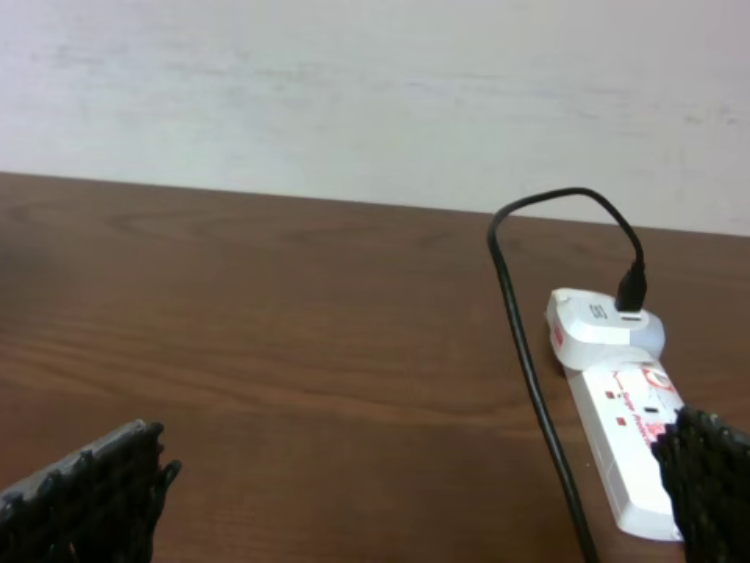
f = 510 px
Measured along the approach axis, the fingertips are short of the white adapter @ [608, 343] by 8.4 inches.
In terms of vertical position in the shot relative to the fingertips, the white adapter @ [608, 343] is further up.
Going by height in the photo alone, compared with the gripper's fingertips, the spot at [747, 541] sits lower.
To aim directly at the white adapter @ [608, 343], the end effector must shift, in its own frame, down.
